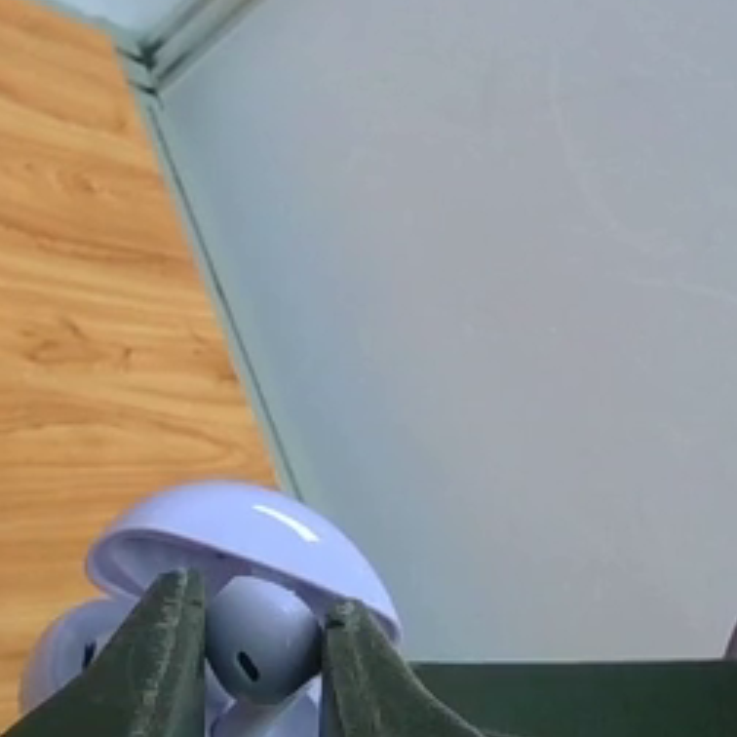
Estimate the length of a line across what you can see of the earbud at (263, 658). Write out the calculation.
Actual size ~ 2.1 cm
Opposite edges: (263, 580), (263, 732)
Apparent size = 732 - 580 = 152 px
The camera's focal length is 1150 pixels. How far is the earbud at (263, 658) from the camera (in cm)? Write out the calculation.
Distance = focal length * actual size / apparent size = 1150 * 2.1 / 152 = 15.9 cm
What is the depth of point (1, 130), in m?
0.683
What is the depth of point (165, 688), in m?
0.108
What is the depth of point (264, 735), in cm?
15.9
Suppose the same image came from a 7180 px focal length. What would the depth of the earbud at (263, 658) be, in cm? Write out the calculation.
Distance = focal length * actual size / apparent size = 7180 * 2.1 / 152 = 99.2 cm
